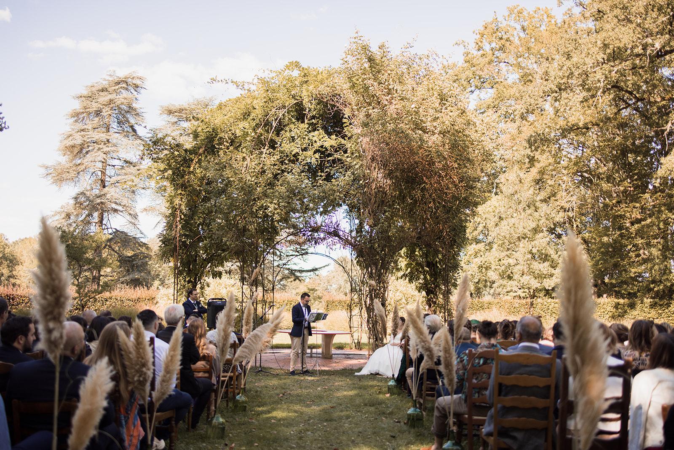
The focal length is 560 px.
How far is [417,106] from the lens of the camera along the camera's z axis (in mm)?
14055

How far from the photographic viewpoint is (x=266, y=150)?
52.6 feet

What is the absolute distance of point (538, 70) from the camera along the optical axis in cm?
2738

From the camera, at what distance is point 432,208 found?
47.7 ft

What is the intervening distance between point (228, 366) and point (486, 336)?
4778 mm

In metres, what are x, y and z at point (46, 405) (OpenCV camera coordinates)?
(-1.87, 1.17, 3.63)

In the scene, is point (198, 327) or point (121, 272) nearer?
point (198, 327)

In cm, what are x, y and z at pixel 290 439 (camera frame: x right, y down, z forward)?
(-58, 271, 709)

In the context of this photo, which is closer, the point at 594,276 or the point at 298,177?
the point at 298,177

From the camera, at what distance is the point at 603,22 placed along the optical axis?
21.4m

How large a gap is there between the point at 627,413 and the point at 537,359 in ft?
2.84

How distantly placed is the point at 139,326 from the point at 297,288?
55970mm

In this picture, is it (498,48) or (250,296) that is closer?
(250,296)

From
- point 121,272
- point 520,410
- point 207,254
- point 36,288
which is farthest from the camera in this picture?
point 121,272

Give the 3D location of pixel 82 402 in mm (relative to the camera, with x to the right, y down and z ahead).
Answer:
(-966, 673, 2133)

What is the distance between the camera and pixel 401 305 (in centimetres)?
2198

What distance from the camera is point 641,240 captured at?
73.0 feet

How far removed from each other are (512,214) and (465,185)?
49.1 ft

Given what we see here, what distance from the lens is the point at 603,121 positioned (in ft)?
73.7

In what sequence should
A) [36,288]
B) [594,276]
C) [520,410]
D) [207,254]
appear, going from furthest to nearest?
[594,276]
[207,254]
[520,410]
[36,288]

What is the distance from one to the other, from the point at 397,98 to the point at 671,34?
12.9m

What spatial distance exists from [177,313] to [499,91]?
2636 cm

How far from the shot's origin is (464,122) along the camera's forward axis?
14391 mm
